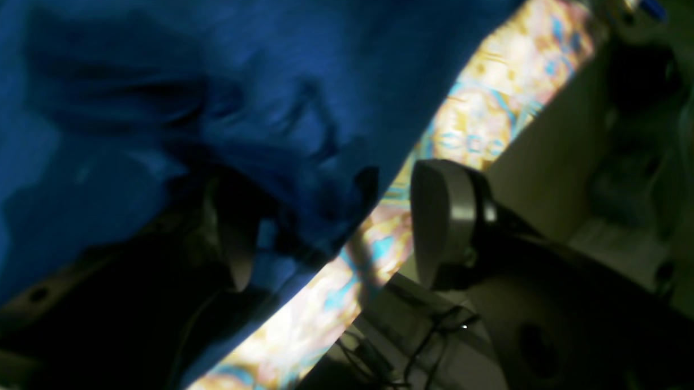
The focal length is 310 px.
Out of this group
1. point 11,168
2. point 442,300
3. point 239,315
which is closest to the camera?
point 11,168

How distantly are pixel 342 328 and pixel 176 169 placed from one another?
0.419 ft

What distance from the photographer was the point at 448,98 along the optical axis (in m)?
0.203

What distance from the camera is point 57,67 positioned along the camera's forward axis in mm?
114

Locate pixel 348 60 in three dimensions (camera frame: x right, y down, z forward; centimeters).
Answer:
(0.1, -7.0, 16.0)

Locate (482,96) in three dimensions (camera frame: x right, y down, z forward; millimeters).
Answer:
(95, -69, 216)

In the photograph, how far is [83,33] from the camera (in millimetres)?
115

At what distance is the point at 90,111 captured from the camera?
0.116 metres

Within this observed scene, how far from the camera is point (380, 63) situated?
0.165 metres

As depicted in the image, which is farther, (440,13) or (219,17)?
(440,13)

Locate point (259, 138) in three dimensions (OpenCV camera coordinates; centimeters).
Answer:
(-4.2, -2.7, 14.8)

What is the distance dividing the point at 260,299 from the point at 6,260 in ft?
0.317

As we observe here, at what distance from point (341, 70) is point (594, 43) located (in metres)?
0.257

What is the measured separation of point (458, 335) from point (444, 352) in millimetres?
14

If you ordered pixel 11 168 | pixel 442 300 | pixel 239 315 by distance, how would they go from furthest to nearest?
pixel 442 300, pixel 239 315, pixel 11 168

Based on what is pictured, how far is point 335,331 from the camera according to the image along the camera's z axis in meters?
0.182

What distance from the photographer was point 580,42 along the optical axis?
26.3cm

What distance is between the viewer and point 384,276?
0.195m

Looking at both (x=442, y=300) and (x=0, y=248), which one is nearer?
(x=0, y=248)

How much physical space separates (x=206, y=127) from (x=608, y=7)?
35.2 centimetres

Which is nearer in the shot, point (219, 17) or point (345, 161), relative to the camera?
point (219, 17)

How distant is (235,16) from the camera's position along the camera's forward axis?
13.5cm
